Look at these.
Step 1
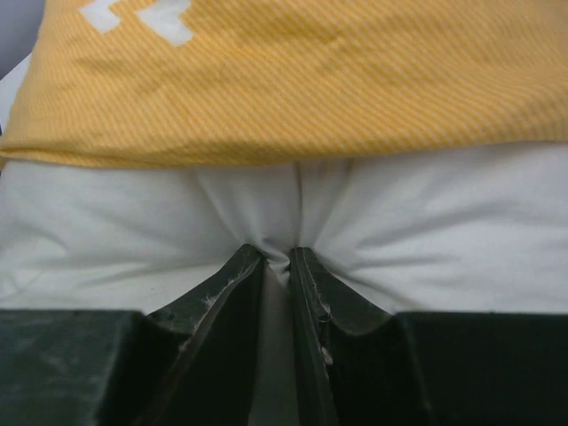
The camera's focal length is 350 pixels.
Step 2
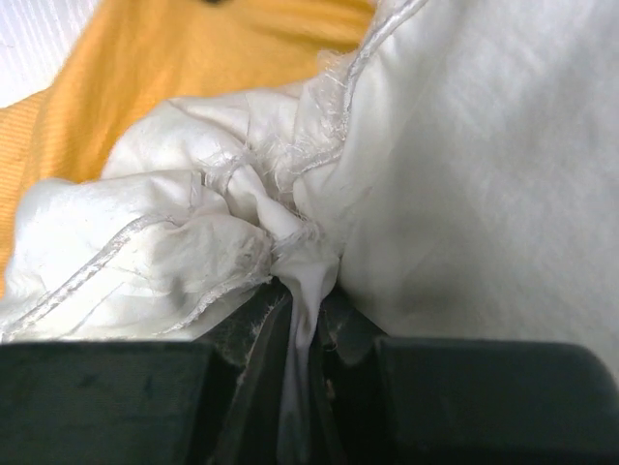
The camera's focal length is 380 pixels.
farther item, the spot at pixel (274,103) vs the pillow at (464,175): the spot at pixel (274,103)
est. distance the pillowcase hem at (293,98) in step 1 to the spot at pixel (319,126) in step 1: 0.013 m
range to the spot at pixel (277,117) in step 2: 0.125 m
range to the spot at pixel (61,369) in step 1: 0.031 m
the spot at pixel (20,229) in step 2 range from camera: 0.118 m
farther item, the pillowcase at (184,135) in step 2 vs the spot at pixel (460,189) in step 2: the pillowcase at (184,135) in step 2
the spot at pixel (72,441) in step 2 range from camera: 0.029 m
